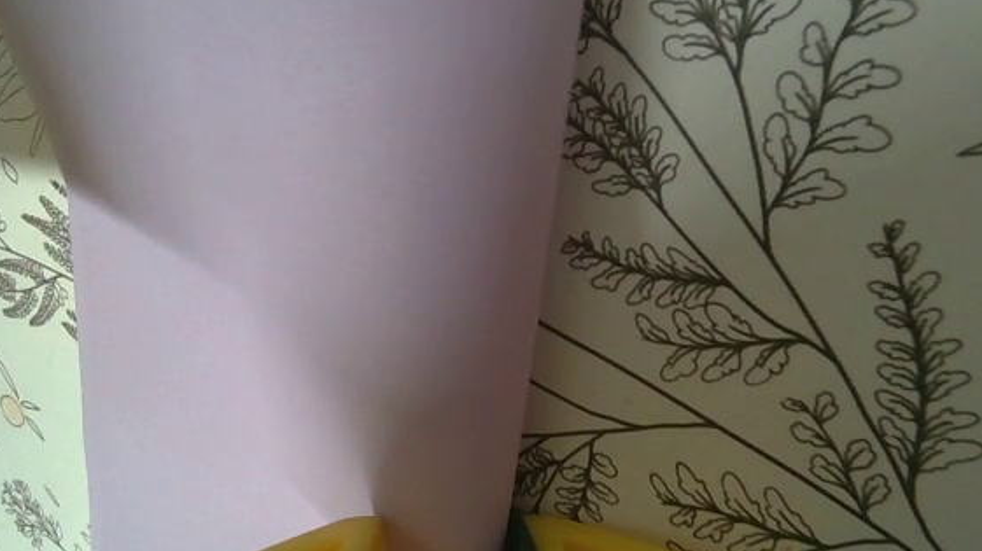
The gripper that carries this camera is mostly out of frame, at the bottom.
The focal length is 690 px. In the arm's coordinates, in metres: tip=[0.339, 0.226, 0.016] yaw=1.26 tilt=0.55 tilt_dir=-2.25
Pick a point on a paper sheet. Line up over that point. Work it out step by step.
Paper sheet: at (300, 67)
Going straight down, the gripper lands at: (452, 543)
Error right in the image ≈ -0.020 m
Error up in the image ≈ 0.063 m
Image right, in the arm's axes = (cos(yaw), sin(yaw)) = (cos(1.26), sin(1.26)) = (0.306, 0.952)
Image up, in the arm's axes = (-sin(yaw), cos(yaw)) = (-0.952, 0.306)
Move = error right * image right + error up * image up = -0.020 * (0.306, 0.952) + 0.063 * (-0.952, 0.306) = (-0.066, 0.000) m
Goal = tip + move = (0.339, 0.226) + (-0.066, 0.000) = (0.273, 0.226) m
Distance to move = sqrt((-0.066)^2 + 0.000^2) = 0.066 m
Already lined up (within 0.02 m)? 0.066 >= 0.02, so no
